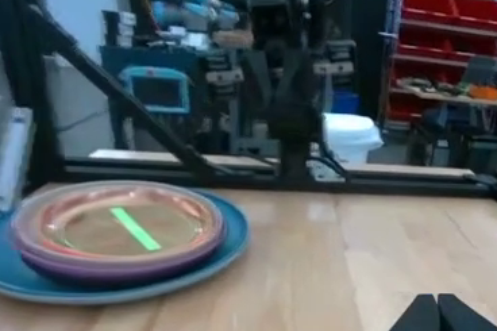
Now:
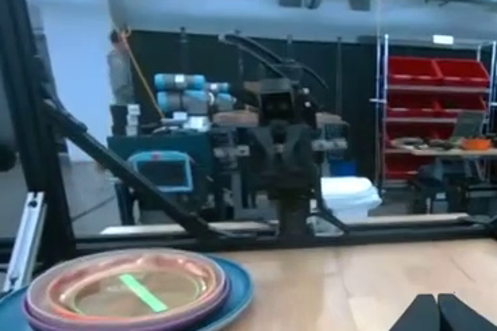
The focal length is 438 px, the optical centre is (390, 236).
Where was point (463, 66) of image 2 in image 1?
[481, 6]
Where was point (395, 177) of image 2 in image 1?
[398, 118]
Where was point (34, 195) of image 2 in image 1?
[21, 110]
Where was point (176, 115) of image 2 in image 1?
[173, 29]
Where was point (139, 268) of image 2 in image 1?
[132, 202]
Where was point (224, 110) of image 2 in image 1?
[226, 28]
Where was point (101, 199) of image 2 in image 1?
[92, 111]
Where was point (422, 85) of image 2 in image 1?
[435, 23]
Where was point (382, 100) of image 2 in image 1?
[393, 35]
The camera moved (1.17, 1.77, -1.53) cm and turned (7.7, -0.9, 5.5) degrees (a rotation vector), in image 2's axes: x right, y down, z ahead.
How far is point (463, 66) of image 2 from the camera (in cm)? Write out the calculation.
Same point in image 1: (481, 6)
Lens distortion: small
Without the rotation = (481, 6) rotated by (-7.7, 0.9, -5.5) degrees = (464, 69)
Shift in y = 69 − 66 = 3 px, too small to triangulate
Depth by eye ≈ 401.5 cm
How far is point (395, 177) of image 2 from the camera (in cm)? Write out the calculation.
Same point in image 1: (398, 118)
Lens distortion: small
Without the rotation = (398, 118) rotated by (-7.7, 0.9, -5.5) degrees = (396, 179)
Shift in y = 179 − 177 = 2 px, too small to triangulate
Depth by eye ≈ 387.3 cm
